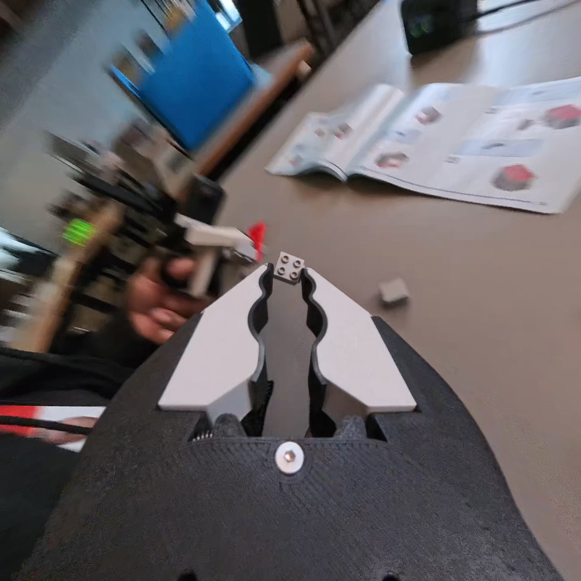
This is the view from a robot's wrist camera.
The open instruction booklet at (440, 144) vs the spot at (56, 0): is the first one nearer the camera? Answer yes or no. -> yes
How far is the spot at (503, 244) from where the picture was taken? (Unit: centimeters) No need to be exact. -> 16 cm
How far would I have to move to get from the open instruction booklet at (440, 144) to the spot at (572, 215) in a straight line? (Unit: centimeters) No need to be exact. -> 13 cm
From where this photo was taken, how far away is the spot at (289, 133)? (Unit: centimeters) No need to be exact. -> 46 cm
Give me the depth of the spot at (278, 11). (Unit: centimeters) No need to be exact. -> 300 cm
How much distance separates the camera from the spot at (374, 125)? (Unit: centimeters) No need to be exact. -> 29 cm
